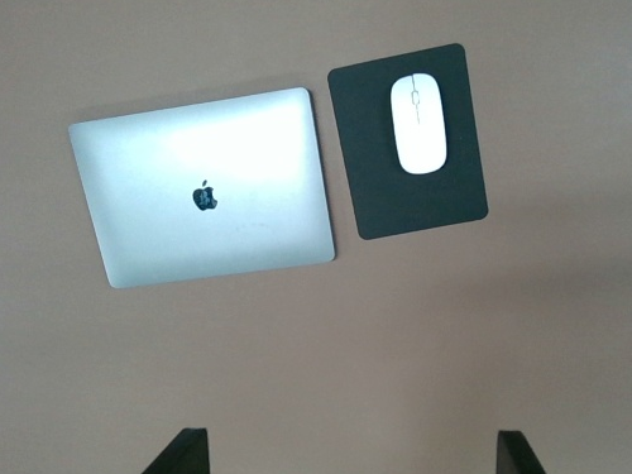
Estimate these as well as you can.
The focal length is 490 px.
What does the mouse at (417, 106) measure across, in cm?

~5.9 cm

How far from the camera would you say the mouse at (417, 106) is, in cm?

~56.3 cm

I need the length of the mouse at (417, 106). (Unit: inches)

~4.5 in

